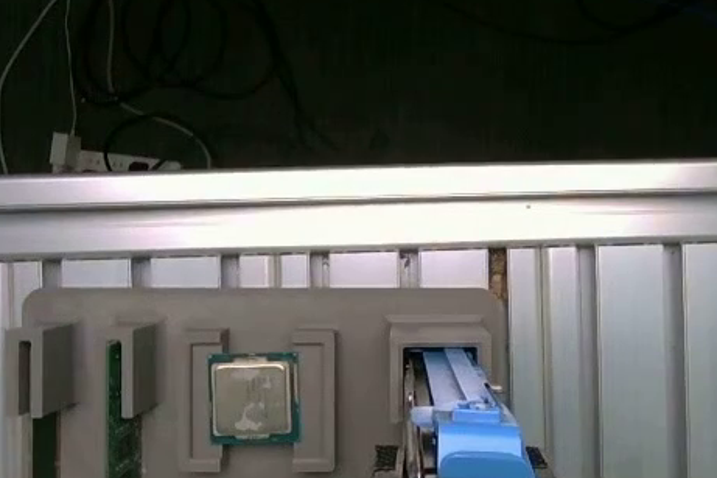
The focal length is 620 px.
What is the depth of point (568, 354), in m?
0.278
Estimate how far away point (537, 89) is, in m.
1.122
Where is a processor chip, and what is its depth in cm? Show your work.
Pixel: (254, 391)
Endpoints: (252, 355), (256, 442)
Size in pixels = sqrt((256 - 252)^2 + (442 - 355)^2) = 87 px
True size ≈ 3.7 cm
Distance = focal length * true size / size in pixels = 620 * 3.7 / 87 = 26.4 cm
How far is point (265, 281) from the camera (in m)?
0.274
